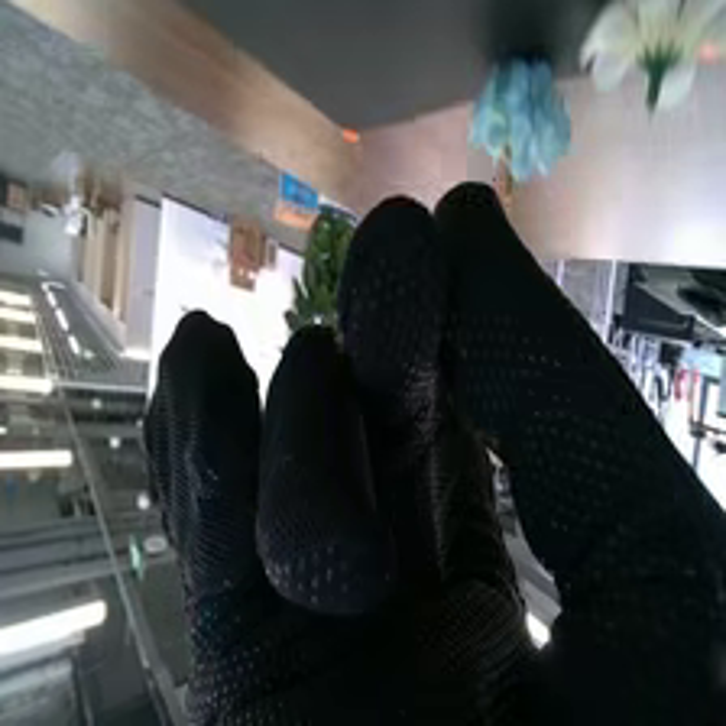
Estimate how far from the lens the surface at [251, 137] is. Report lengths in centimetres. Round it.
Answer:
33 cm
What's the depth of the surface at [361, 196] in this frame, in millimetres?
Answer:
390 mm
